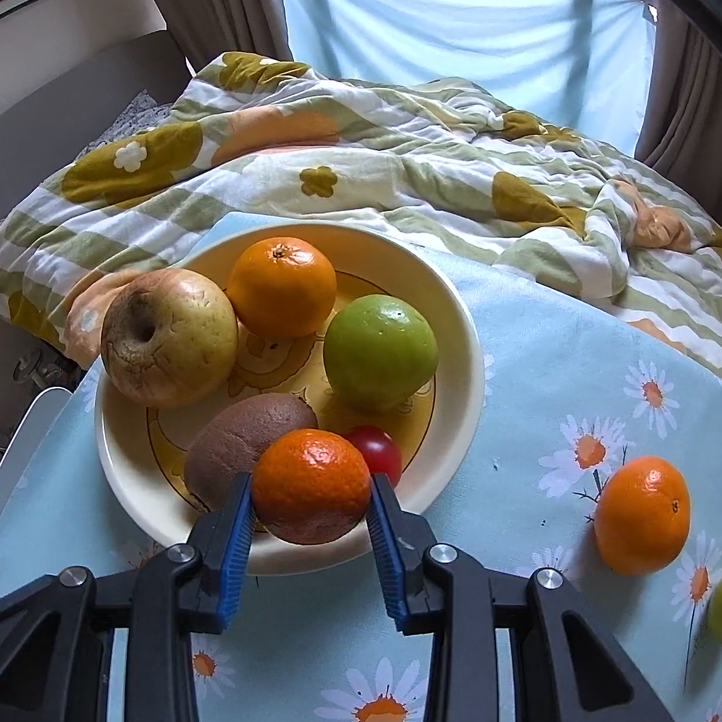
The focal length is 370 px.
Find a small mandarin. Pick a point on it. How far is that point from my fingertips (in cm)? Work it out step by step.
Where the fingertips would meet: at (310, 493), depth ~ 12.9 cm
Small mandarin: at (311, 484), depth ~ 10.1 cm
Forward = object depth - fingertip depth = 10.1 - 12.9 = -2.8 cm
Right of the fingertips ~ 0.0 cm
Down from the fingertips ~ -1.1 cm
Total distance = sqrt(forward**2 + right**2 + down**2) = sqrt((-2.8)**2 + 0.0**2 + (-1.1)**2) = 3.0 cm
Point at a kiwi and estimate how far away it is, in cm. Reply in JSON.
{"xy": [242, 445], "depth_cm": 14.2}
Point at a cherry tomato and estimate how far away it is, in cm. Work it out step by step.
Position in the image: (376, 448)
Opposite edges: (360, 426), (399, 479)
Size in the image = sqrt((399 - 360)**2 + (479 - 426)**2) = 66 px
Physical size ~ 2.8 cm
Distance from the camera = focal length * physical size / size in the image = 370 * 2.8 / 66 = 15.7 cm
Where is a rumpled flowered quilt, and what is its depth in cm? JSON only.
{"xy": [367, 154], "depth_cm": 53.1}
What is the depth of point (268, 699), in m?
0.127
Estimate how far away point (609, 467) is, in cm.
14.6
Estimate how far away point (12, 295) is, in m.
0.652
